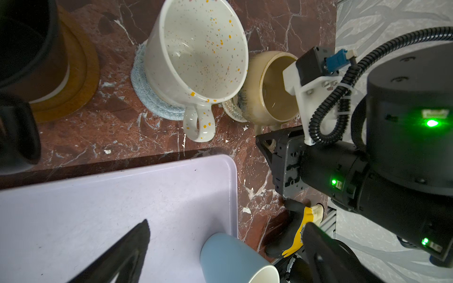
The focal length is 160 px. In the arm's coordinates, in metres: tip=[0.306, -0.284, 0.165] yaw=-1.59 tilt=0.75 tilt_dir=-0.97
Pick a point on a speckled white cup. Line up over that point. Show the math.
Speckled white cup: at (200, 56)
Where the gripper would land: (155, 175)
Error right in the picture ≈ 0.057 m
Error up in the picture ≈ 0.153 m
Picture right, in the arm's axes = (cos(yaw), sin(yaw)) = (cos(-1.59), sin(-1.59)) = (-0.019, -1.000)
Picture up, in the arm's axes = (-sin(yaw), cos(yaw)) = (1.000, -0.019)
Move = error right × picture right + error up × picture up = 0.057 × (-0.019, -1.000) + 0.153 × (1.000, -0.019) = (0.152, -0.060) m
New position = tip + move = (0.306, -0.284) + (0.152, -0.060) = (0.458, -0.344) m
Length of the move = √(0.152² + (-0.060)²) = 0.163 m
Lined up already (within 0.02 m)? 0.163 ≥ 0.02, so no
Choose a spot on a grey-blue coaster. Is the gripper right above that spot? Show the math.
Grey-blue coaster: at (147, 98)
Where the gripper would land: (155, 175)
Error right in the picture ≈ -0.010 m
Error up in the picture ≈ 0.094 m
Picture right, in the arm's axes = (cos(yaw), sin(yaw)) = (cos(-1.59), sin(-1.59)) = (-0.019, -1.000)
Picture up, in the arm's axes = (-sin(yaw), cos(yaw)) = (1.000, -0.019)
Move = error right × picture right + error up × picture up = -0.010 × (-0.019, -1.000) + 0.094 × (1.000, -0.019) = (0.094, 0.008) m
New position = tip + move = (0.306, -0.284) + (0.094, 0.008) = (0.400, -0.276) m
Length of the move = √(0.094² + 0.008²) = 0.094 m
Lined up (within 0.02 m)? 0.094 ≥ 0.02, so no
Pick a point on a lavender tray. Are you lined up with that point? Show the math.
Lavender tray: at (110, 208)
Where the gripper would land: (155, 175)
Error right in the picture ≈ -0.050 m
Error up in the picture ≈ -0.029 m
Picture right, in the arm's axes = (cos(yaw), sin(yaw)) = (cos(-1.59), sin(-1.59)) = (-0.019, -1.000)
Picture up, in the arm's axes = (-sin(yaw), cos(yaw)) = (1.000, -0.019)
Move = error right × picture right + error up × picture up = -0.050 × (-0.019, -1.000) + (-0.029) × (1.000, -0.019) = (-0.028, 0.051) m
New position = tip + move = (0.306, -0.284) + (-0.028, 0.051) = (0.278, -0.233) m
Length of the move = √((-0.028)² + 0.051²) = 0.058 m
Lined up (within 0.02 m)? 0.058 ≥ 0.02, so no
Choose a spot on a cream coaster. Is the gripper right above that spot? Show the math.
Cream coaster: at (231, 113)
Where the gripper would land: (155, 175)
Error right in the picture ≈ 0.126 m
Error up in the picture ≈ 0.084 m
Picture right, in the arm's axes = (cos(yaw), sin(yaw)) = (cos(-1.59), sin(-1.59)) = (-0.019, -1.000)
Picture up, in the arm's axes = (-sin(yaw), cos(yaw)) = (1.000, -0.019)
Move = error right × picture right + error up × picture up = 0.126 × (-0.019, -1.000) + 0.084 × (1.000, -0.019) = (0.082, -0.128) m
New position = tip + move = (0.306, -0.284) + (0.082, -0.128) = (0.388, -0.412) m
Length of the move = √(0.082² + (-0.128)²) = 0.152 m
Lined up (within 0.02 m)? 0.152 ≥ 0.02, so no
